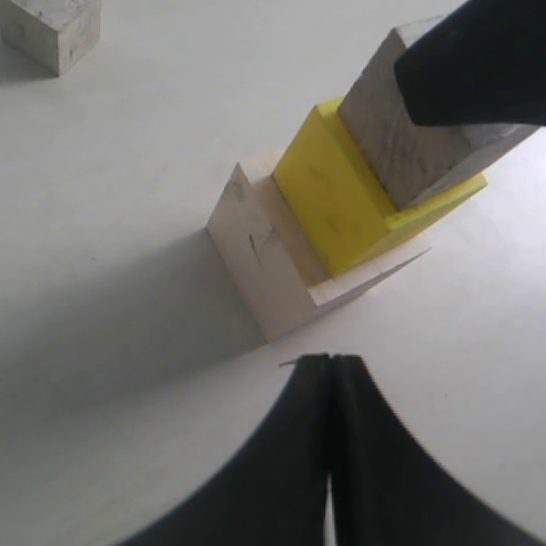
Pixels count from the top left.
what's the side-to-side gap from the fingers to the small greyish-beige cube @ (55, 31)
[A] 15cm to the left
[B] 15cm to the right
[A]
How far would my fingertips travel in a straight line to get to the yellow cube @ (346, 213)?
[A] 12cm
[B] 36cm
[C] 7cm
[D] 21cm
[A]
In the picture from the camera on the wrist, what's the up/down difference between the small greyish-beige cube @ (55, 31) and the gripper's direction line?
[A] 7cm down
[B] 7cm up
[B]
